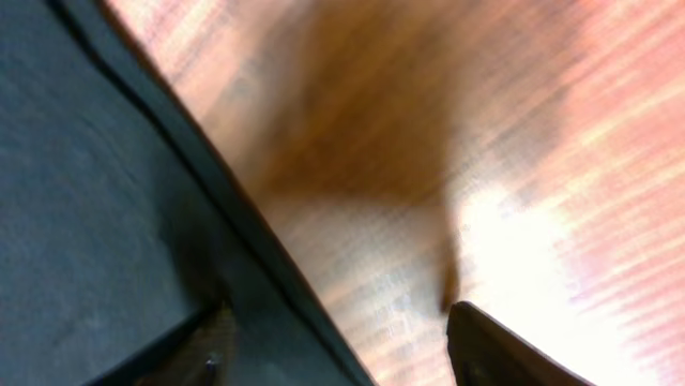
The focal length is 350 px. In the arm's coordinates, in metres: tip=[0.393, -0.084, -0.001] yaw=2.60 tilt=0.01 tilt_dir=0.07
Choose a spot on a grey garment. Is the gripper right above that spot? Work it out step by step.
Grey garment: pixel (108, 209)
Where the gripper would land: (339, 299)
Error right in the image ≈ -0.061 m
Error up in the image ≈ 0.028 m
Image right, in the arm's axes = (cos(yaw), sin(yaw)) = (cos(2.60), sin(2.60)) = (-0.857, 0.516)
Image up, in the arm's axes = (-sin(yaw), cos(yaw)) = (-0.516, -0.857)
Move = error right × image right + error up × image up = -0.061 × (-0.857, 0.516) + 0.028 × (-0.516, -0.857) = (0.038, -0.055) m
New position = tip + move = (0.393, -0.084) + (0.038, -0.055) = (0.431, -0.139) m
Distance to move = √(0.038² + (-0.055)²) = 0.067 m
Lined up (within 0.02 m)? 0.067 ≥ 0.02, so no
